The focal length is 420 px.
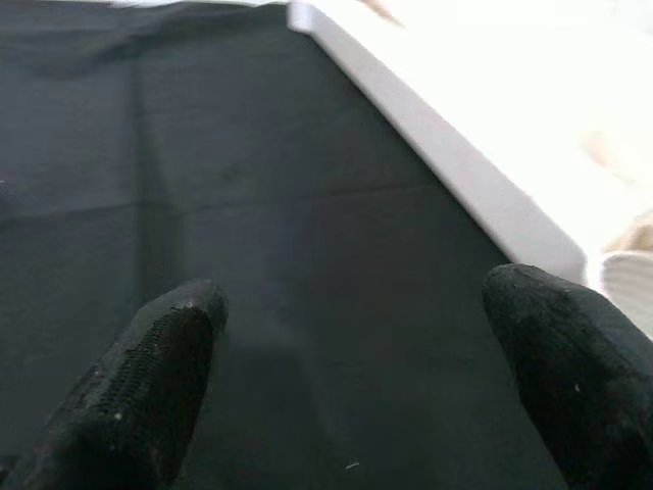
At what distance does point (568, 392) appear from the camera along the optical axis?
69 mm

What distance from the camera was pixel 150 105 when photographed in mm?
322

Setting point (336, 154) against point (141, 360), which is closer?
point (141, 360)

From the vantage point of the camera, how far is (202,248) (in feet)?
0.694

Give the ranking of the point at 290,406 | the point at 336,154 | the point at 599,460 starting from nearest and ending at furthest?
the point at 599,460 → the point at 290,406 → the point at 336,154

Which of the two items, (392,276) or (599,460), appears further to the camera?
(392,276)

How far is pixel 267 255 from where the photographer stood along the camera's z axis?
213 millimetres

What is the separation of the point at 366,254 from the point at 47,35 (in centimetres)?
39.0

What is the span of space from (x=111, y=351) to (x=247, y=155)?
0.761 ft

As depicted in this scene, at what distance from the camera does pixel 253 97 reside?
350mm

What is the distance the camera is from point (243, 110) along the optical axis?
333mm

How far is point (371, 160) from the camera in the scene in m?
0.289

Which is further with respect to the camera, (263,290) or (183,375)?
(263,290)

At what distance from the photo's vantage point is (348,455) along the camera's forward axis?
0.143 meters

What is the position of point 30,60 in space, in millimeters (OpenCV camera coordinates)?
(-255, -157, 353)

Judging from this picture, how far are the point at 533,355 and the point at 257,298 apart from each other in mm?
134

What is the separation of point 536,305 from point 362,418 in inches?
3.78

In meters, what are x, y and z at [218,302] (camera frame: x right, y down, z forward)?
(-0.025, 0.013, 0.094)

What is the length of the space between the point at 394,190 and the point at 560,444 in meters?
0.208

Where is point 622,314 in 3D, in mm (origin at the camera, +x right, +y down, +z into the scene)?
(50, 12, 71)

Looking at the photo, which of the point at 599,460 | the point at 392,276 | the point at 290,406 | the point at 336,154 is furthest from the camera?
the point at 336,154

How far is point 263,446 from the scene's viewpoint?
0.459 ft

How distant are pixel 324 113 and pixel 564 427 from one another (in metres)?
0.304
